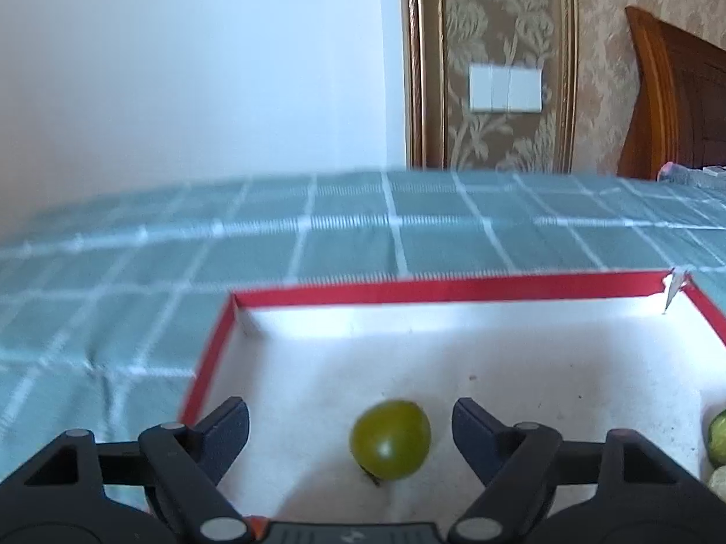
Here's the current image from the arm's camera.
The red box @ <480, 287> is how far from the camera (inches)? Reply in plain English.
Seen from the camera, the red box @ <480, 287> lies at a depth of 10.4 in.
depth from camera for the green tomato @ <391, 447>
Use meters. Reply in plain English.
From the viewpoint of this photo, the green tomato @ <391, 447> is 0.170 m away.
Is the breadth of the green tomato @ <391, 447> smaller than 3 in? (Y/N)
Y
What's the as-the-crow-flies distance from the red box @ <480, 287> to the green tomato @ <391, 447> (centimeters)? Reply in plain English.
The red box @ <480, 287> and the green tomato @ <391, 447> are 13.2 cm apart.
